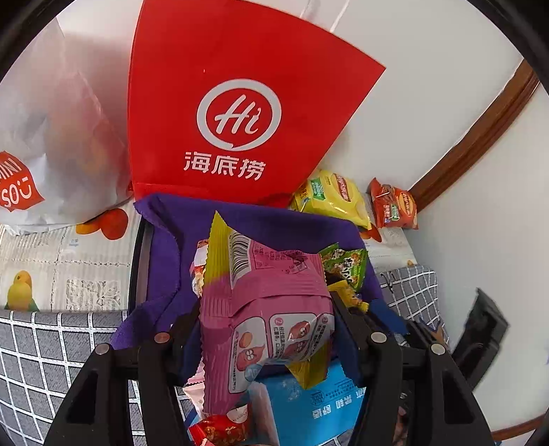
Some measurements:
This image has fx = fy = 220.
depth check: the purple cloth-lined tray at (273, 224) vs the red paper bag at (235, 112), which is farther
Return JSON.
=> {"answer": "purple cloth-lined tray"}
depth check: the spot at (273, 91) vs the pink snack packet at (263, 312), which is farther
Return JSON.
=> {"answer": "spot at (273, 91)"}
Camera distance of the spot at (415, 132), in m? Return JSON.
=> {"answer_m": 0.379}
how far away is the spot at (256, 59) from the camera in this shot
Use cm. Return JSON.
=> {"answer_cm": 14.6}
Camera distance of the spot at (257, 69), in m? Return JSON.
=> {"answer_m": 0.155}
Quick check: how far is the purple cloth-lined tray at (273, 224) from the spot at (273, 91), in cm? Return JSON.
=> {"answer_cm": 18.9}
